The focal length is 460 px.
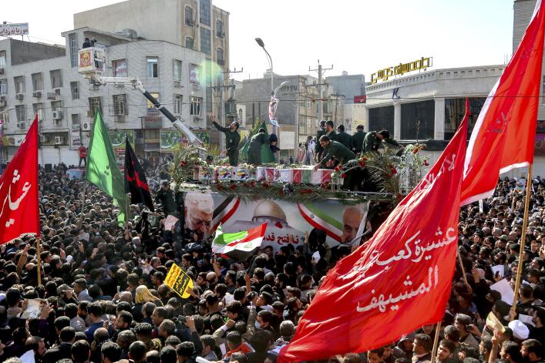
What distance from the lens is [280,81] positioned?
45.9m

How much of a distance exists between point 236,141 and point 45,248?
5.94 meters

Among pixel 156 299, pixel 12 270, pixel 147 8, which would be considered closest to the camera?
pixel 156 299

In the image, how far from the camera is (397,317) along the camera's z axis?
370cm

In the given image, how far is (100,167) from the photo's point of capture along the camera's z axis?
11126 millimetres

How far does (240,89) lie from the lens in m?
48.5

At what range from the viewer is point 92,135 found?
1117 centimetres

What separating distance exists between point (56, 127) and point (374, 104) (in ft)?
83.9

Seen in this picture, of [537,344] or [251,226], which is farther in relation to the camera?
[251,226]

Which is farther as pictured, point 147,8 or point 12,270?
point 147,8

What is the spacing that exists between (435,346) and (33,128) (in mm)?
6469

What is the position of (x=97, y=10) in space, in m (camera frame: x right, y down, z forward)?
(-14.97, -14.63, 39.65)

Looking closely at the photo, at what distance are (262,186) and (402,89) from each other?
2251cm

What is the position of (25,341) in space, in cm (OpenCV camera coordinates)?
(-266, 173, 494)

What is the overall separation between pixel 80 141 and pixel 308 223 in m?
30.3

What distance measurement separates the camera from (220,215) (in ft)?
40.1

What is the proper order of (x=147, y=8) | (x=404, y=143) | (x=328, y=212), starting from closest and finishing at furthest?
(x=328, y=212), (x=404, y=143), (x=147, y=8)

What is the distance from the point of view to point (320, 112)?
49.1m

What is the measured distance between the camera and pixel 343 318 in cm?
378

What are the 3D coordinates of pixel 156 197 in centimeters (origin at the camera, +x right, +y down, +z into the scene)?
(-331, 46, 1312)

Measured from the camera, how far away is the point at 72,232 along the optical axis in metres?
10.6

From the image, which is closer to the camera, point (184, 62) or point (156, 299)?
point (156, 299)

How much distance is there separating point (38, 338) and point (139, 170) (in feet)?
22.7
